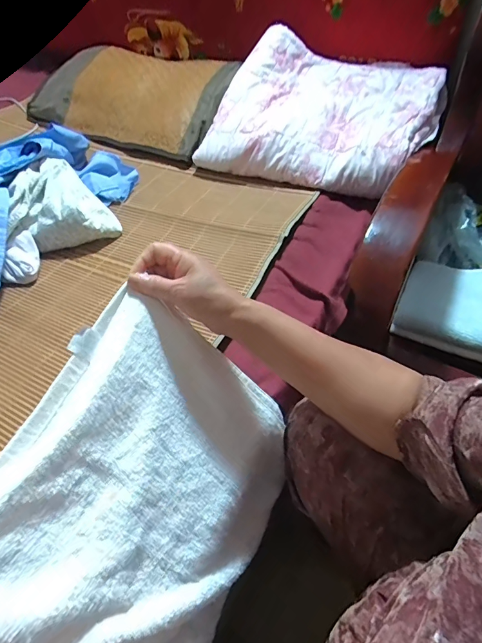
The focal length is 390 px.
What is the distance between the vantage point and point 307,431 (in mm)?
442

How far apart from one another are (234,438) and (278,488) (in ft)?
0.47

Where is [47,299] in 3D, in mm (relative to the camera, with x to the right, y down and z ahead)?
(-329, -37, 663)

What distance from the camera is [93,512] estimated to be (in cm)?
34.5

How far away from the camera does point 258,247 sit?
658mm

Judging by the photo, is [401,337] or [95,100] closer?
[401,337]

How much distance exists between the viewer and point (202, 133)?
0.89 meters

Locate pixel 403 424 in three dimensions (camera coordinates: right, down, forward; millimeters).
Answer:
(155, 99, 374)

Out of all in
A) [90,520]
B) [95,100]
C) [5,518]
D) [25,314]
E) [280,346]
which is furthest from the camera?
[95,100]

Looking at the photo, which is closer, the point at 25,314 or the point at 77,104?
the point at 25,314

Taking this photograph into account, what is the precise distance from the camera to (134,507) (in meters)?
0.36

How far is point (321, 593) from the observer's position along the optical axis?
60.4cm

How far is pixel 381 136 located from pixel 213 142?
1.106 ft

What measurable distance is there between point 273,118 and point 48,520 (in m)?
0.76

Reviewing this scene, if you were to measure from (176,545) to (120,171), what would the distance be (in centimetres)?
79.9

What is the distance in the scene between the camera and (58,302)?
2.157ft

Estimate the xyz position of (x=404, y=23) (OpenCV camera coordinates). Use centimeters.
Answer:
(35.3, -64.1, 84.0)

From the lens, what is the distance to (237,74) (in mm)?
857

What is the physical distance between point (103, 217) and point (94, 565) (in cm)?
60.2

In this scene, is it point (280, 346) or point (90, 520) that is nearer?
point (90, 520)

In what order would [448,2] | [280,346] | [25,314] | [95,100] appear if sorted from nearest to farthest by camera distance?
1. [280,346]
2. [25,314]
3. [448,2]
4. [95,100]

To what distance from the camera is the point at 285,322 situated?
16.32 inches

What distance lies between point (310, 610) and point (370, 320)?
0.46m
